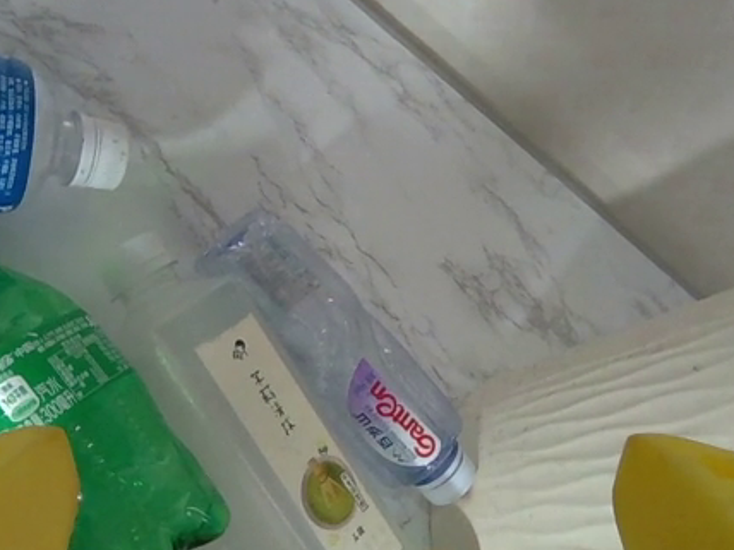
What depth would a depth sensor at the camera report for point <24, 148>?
24.5cm

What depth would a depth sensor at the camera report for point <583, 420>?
33.7cm

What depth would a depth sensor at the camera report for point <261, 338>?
28.7cm

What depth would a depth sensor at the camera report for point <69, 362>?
22.7cm

